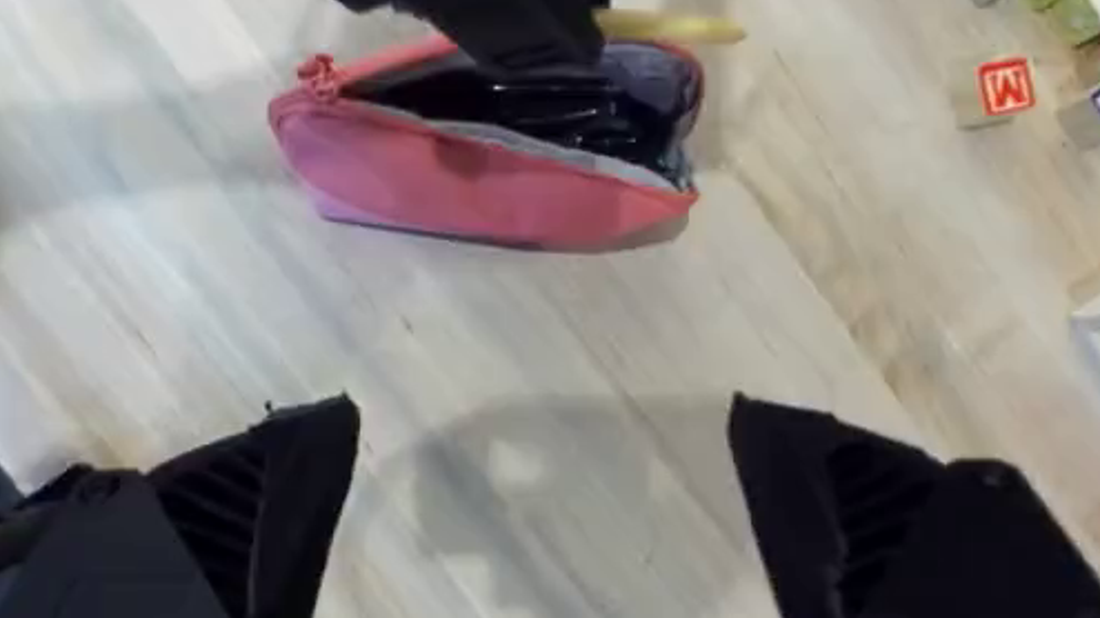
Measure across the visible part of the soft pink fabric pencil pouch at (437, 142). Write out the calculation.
Real size ~ 21.7 cm
Edges: (278, 139), (680, 148)
Size in the image = sqrt((680 - 278)**2 + (148 - 139)**2) = 402 px
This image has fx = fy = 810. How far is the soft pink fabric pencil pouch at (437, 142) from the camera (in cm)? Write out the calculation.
Depth = focal length * real size / size in the image = 810 * 21.7 / 402 = 43.7 cm
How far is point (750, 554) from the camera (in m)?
0.494
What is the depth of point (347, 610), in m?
0.484
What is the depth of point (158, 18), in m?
0.474
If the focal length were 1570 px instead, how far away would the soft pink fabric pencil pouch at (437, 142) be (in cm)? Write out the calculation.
Depth = focal length * real size / size in the image = 1570 * 21.7 / 402 = 84.7 cm
